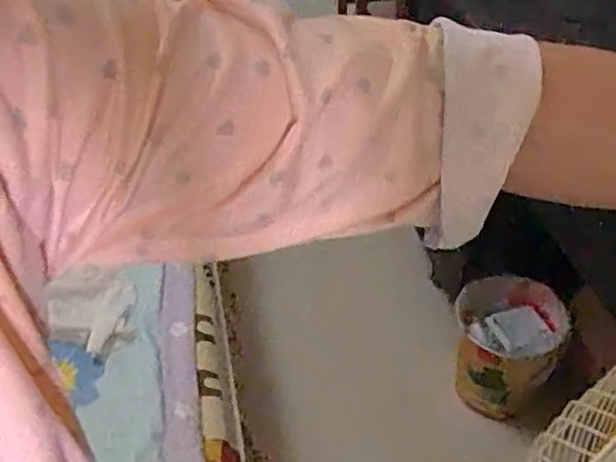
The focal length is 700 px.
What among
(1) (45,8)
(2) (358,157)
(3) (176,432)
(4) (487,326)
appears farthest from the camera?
(4) (487,326)

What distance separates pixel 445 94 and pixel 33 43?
163mm

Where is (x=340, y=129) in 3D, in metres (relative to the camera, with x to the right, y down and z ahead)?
(0.013, -0.039, 0.271)

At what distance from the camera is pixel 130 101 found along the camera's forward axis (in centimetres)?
23.7

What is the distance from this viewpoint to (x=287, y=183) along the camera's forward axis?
27.1cm

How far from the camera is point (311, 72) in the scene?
10.30 inches

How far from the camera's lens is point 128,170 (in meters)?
0.248

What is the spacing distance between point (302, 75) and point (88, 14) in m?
0.077

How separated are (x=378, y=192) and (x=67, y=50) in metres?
0.140

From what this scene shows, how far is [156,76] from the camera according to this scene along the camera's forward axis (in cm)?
24.3

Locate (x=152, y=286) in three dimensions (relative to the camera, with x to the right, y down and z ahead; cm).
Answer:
(-25.2, 9.1, 114.5)

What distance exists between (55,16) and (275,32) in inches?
3.01

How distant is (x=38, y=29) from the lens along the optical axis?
0.706 feet

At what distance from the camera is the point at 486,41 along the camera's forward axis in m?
0.296

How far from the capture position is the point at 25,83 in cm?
21.6

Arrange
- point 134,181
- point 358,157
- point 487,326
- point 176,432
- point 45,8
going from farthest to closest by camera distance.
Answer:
point 487,326 > point 176,432 > point 358,157 > point 134,181 > point 45,8

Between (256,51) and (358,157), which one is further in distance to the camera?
(358,157)

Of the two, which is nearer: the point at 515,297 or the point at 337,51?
the point at 337,51

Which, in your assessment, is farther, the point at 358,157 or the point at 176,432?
the point at 176,432

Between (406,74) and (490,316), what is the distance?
119.9 cm

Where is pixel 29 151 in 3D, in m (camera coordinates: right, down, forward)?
(-0.089, -0.025, 0.228)

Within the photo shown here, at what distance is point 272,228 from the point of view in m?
0.310
